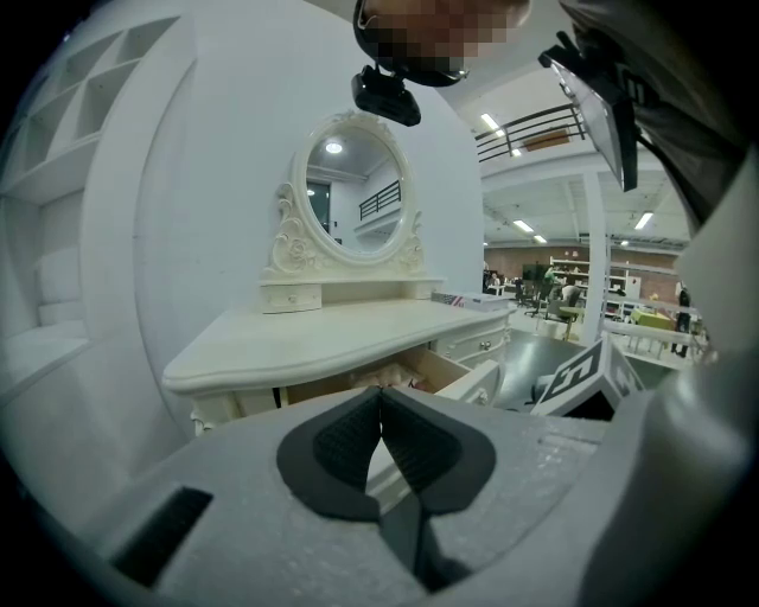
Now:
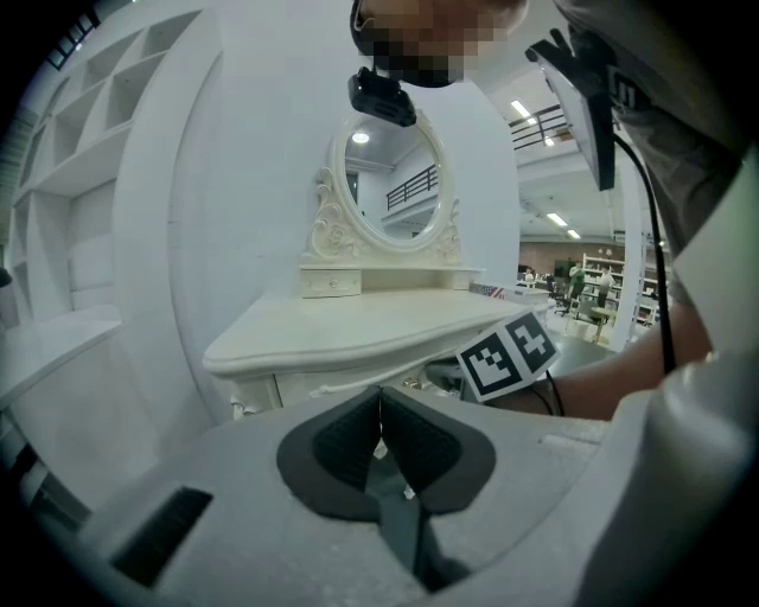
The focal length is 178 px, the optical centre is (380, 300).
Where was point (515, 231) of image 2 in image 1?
[479, 240]
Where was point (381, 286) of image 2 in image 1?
[344, 298]
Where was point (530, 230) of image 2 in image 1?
[498, 237]
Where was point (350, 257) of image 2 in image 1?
[311, 271]
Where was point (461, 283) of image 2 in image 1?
[424, 293]
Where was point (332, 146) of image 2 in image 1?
[294, 161]
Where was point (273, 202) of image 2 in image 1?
[235, 216]
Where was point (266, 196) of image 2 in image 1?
[228, 211]
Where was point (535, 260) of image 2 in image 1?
[504, 265]
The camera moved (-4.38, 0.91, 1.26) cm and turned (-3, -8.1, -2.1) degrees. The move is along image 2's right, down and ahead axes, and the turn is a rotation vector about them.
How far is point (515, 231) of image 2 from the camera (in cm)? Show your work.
Match in image 1: (479, 240)
Lens distortion: too large to triangulate
Estimated depth ≈ 103.6 cm
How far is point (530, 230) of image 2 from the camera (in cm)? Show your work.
Match in image 1: (498, 237)
Lens distortion: too large to triangulate
Estimated depth ≈ 391.5 cm
